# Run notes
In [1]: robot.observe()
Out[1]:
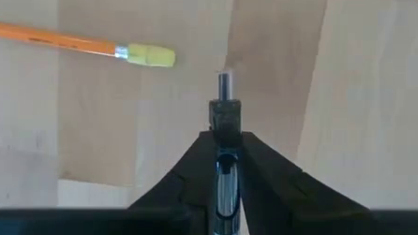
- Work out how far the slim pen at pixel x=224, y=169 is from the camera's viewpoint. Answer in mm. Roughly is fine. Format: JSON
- {"answer_mm": 102}
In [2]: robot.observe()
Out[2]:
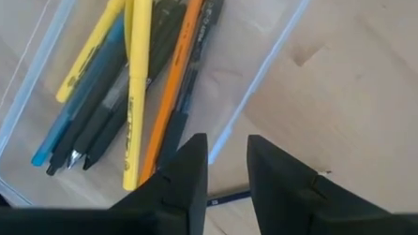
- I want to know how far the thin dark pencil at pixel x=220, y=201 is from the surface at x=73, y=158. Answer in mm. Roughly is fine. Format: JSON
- {"answer_mm": 105}
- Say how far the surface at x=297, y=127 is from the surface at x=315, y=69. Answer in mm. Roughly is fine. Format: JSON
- {"answer_mm": 38}
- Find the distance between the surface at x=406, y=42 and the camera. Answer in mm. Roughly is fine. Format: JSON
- {"answer_mm": 181}
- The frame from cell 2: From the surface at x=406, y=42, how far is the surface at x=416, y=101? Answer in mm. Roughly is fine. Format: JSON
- {"answer_mm": 36}
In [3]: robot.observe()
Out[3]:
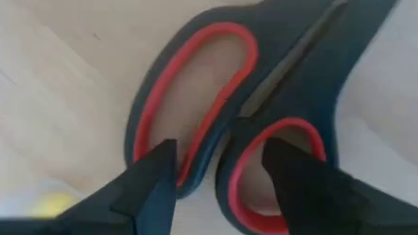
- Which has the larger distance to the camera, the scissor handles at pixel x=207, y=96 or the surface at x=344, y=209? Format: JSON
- {"answer": "scissor handles at pixel x=207, y=96"}
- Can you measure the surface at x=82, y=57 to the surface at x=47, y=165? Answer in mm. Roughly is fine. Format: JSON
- {"answer_mm": 37}
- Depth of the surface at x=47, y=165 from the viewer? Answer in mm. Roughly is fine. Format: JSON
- {"answer_mm": 95}
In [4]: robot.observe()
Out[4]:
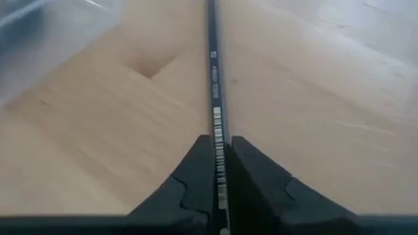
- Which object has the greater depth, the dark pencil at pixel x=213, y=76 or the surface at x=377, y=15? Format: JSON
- {"answer": "surface at x=377, y=15"}
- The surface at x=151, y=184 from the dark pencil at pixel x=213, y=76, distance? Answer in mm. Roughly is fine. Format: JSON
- {"answer_mm": 50}
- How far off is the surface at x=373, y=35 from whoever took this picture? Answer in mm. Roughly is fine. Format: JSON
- {"answer_mm": 156}
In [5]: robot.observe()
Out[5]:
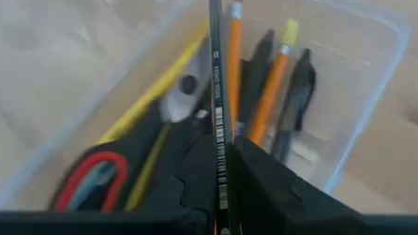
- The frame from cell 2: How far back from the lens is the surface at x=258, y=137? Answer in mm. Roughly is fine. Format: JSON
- {"answer_mm": 104}
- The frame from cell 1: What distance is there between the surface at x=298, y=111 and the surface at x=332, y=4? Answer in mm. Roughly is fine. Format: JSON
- {"answer_mm": 57}
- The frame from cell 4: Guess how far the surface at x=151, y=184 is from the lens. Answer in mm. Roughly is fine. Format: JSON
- {"answer_mm": 94}
